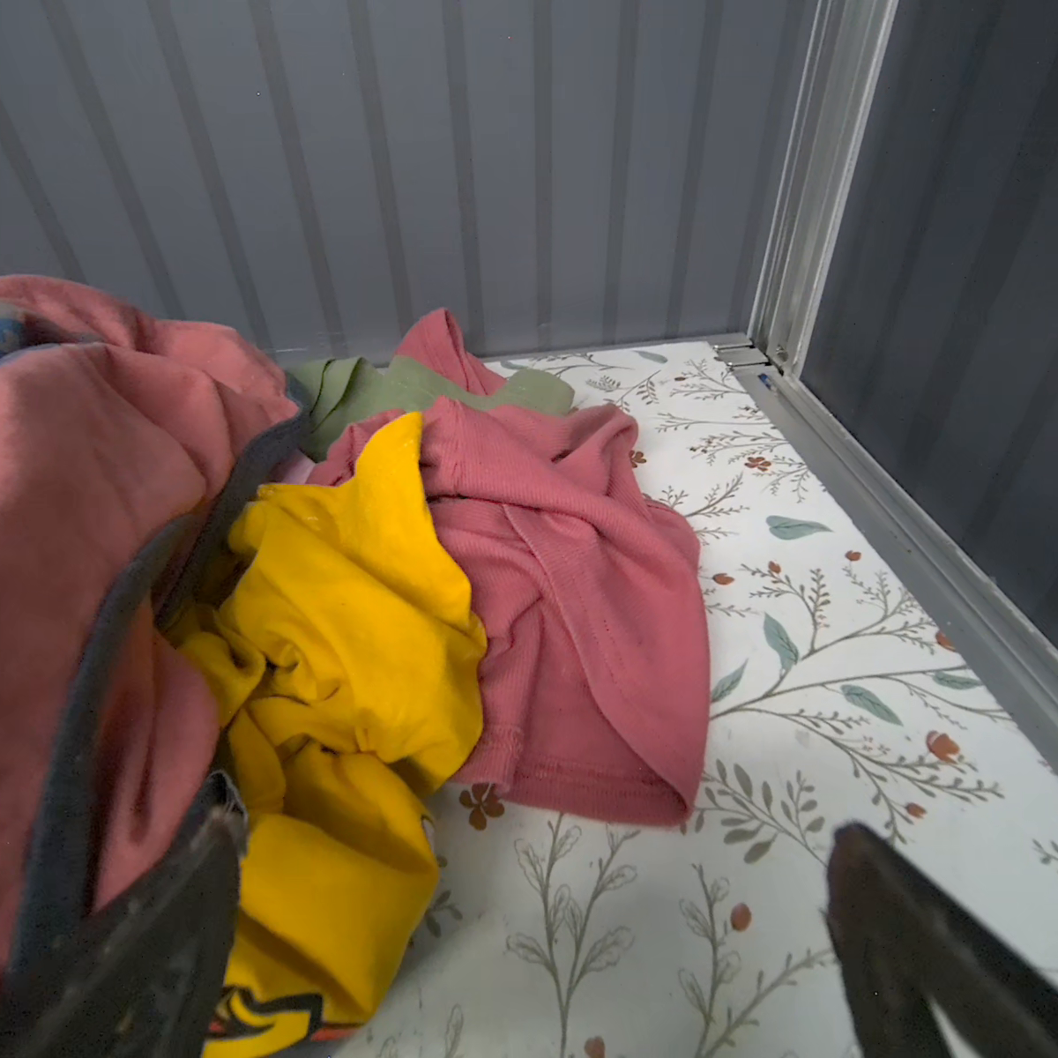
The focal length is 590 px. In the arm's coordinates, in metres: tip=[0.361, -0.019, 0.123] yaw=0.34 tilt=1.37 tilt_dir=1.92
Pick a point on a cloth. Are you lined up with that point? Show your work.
Cloth: at (579, 556)
Going straight down, the gripper lands at: (532, 1054)
Offset right in the image: about 0.020 m
Offset up in the image: about 0.131 m
Image right, in the arm's axes = (cos(yaw), sin(yaw)) = (cos(0.34), sin(0.34)) = (0.943, 0.333)
Image up, in the arm's axes = (-sin(yaw), cos(yaw)) = (-0.333, 0.943)
Move = offset right * image right + offset up * image up = 0.020 * (0.943, 0.333) + 0.131 * (-0.333, 0.943) = (-0.025, 0.130) m
Target = tip + move = (0.361, -0.019) + (-0.025, 0.130) = (0.336, 0.111) m
Distance to move = sqrt((-0.025)^2 + 0.130^2) = 0.132 m
Lined up (within 0.02 m)? 0.132 >= 0.02, so no
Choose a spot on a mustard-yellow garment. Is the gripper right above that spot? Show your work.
Mustard-yellow garment: at (339, 648)
Going straight down, the gripper lands at: (532, 1054)
Offset right in the image: about -0.058 m
Offset up in the image: about 0.078 m
Image right, in the arm's axes = (cos(yaw), sin(yaw)) = (cos(0.34), sin(0.34)) = (0.943, 0.333)
Image up, in the arm's axes = (-sin(yaw), cos(yaw)) = (-0.333, 0.943)
Move = offset right * image right + offset up * image up = -0.058 * (0.943, 0.333) + 0.078 * (-0.333, 0.943) = (-0.081, 0.054) m
Target = tip + move = (0.361, -0.019) + (-0.081, 0.054) = (0.280, 0.035) m
Distance to move = sqrt((-0.081)^2 + 0.054^2) = 0.097 m
Lined up (within 0.02 m)? 0.097 >= 0.02, so no
